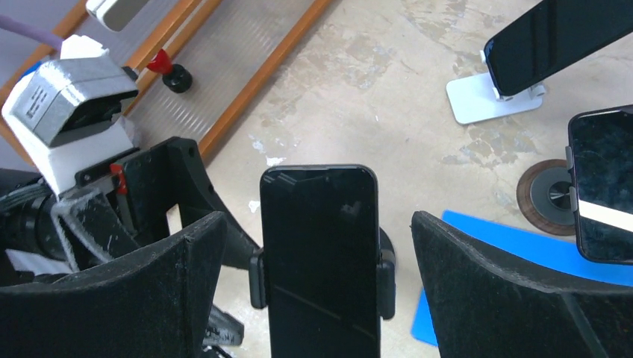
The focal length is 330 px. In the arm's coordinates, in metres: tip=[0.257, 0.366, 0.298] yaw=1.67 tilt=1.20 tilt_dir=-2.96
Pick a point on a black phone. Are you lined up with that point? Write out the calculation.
Black phone: pixel (601, 130)
Going straight down, the gripper lands at: (332, 229)
Gap right in the image ≈ 0.242 m
Gap up in the image ≈ 0.113 m
Image right, in the arm's axes = (cos(yaw), sin(yaw)) = (cos(1.67), sin(1.67)) = (-0.099, 0.995)
Image up, in the arm's axes = (-sin(yaw), cos(yaw)) = (-0.995, -0.099)
Move = gap right × image right + gap up × image up = 0.242 × (-0.099, 0.995) + 0.113 × (-0.995, -0.099) = (-0.136, 0.230) m
Goal = tip + move = (0.257, 0.366) + (-0.136, 0.230) = (0.121, 0.596) m
Distance to move = √((-0.136)² + 0.230²) = 0.267 m
Lined up (within 0.02 m)? 0.267 ≥ 0.02, so no
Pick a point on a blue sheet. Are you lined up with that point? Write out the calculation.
Blue sheet: pixel (552, 253)
Going straight down, the gripper lands at: (332, 229)
Gap right in the image ≈ 0.217 m
Gap up in the image ≈ 0.002 m
Image right, in the arm's axes = (cos(yaw), sin(yaw)) = (cos(1.67), sin(1.67)) = (-0.099, 0.995)
Image up, in the arm's axes = (-sin(yaw), cos(yaw)) = (-0.995, -0.099)
Move = gap right × image right + gap up × image up = 0.217 × (-0.099, 0.995) + 0.002 × (-0.995, -0.099) = (-0.023, 0.216) m
Goal = tip + move = (0.257, 0.366) + (-0.023, 0.216) = (0.234, 0.582) m
Distance to move = √((-0.023)² + 0.216²) = 0.217 m
Lined up (within 0.02 m)? 0.217 ≥ 0.02, so no
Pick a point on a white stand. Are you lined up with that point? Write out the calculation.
White stand: pixel (478, 102)
Going straight down, the gripper lands at: (332, 229)
Gap right in the image ≈ 0.159 m
Gap up in the image ≈ 0.199 m
Image right, in the arm's axes = (cos(yaw), sin(yaw)) = (cos(1.67), sin(1.67)) = (-0.099, 0.995)
Image up, in the arm's axes = (-sin(yaw), cos(yaw)) = (-0.995, -0.099)
Move = gap right × image right + gap up × image up = 0.159 × (-0.099, 0.995) + 0.199 × (-0.995, -0.099) = (-0.214, 0.139) m
Goal = tip + move = (0.257, 0.366) + (-0.214, 0.139) = (0.043, 0.505) m
Distance to move = √((-0.214)² + 0.139²) = 0.255 m
Lined up (within 0.02 m)? 0.255 ≥ 0.02, so no
